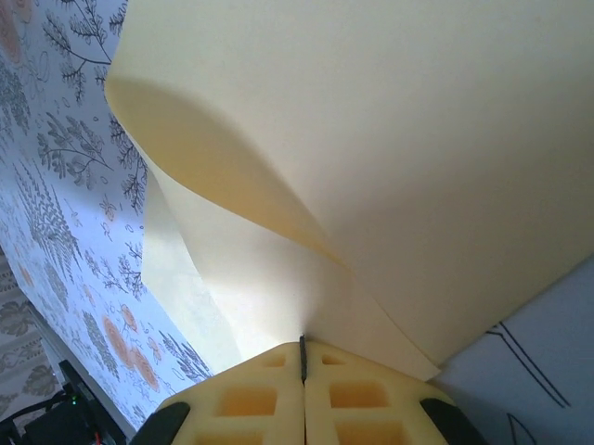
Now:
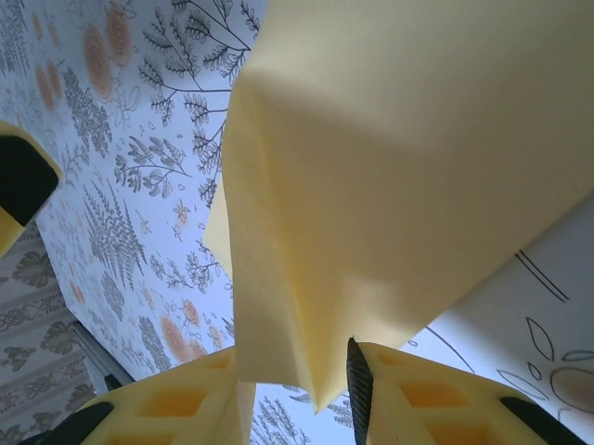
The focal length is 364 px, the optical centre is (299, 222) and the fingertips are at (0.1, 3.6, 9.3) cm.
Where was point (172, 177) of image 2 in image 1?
[94, 167]
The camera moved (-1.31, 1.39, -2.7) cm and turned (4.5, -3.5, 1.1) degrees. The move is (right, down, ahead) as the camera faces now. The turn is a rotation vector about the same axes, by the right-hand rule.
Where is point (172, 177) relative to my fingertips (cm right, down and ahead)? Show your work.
Same point in image 1: (94, 167)
Lens distortion: small
Without the rotation = (94, 167) rotated by (-4.5, 3.5, -1.1) degrees = (123, 201)
Disparity in x = 123 - 172 = -49 px
Pixels from centre = 123 - 299 = -176 px
Depth = (focal length * move right - pixels from centre * move ahead) / disparity = (364 * (-1.31) - (-176) * (-2.7)) / (-49) = (-476.84 - 475.2) / (-49) = -952.04 / (-49) = 19.4 cm
Right of the camera = (x - centre x) * depth / focal length = (172 - 299) * 19.4 / 364 = -6.8 cm
Down from the camera = (y - centre y) * depth / focal length = (177 - 222) * 19.4 / 364 = -2.4 cm
From the fingertips = (right, down, depth) - fingertips = (-6.8, -2.4, 19.4) - (0.1, 3.6, 9.3) = (-6.9, -6.0, 10.1) cm
Is that point where the fingertips would close? no
